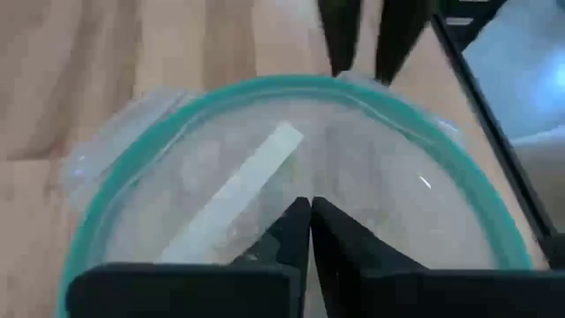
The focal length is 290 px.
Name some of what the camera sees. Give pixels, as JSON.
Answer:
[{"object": "teal-rimmed lid", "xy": [291, 150]}, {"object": "pale thin strip", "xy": [243, 194]}]

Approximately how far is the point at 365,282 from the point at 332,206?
0.134 feet

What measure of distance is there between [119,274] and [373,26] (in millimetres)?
333

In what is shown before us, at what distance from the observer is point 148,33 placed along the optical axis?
0.903 feet

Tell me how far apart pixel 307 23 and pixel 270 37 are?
0.05 meters

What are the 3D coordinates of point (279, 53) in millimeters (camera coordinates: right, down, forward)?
(-5, -106, 277)

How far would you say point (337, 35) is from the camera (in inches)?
6.88

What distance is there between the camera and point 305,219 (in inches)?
3.29

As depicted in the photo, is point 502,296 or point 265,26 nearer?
point 502,296

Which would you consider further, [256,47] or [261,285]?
[256,47]

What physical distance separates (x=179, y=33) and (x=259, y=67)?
0.09 metres

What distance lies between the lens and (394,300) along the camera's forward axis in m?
0.04

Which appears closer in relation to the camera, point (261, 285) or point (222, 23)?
point (261, 285)

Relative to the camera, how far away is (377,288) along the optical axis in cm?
5.0

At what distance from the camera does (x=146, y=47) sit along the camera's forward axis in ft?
0.88

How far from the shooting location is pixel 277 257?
2.45 inches

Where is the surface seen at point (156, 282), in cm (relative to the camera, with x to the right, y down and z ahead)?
(-1.6, 1.5, 3.5)

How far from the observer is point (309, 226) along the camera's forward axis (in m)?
0.08
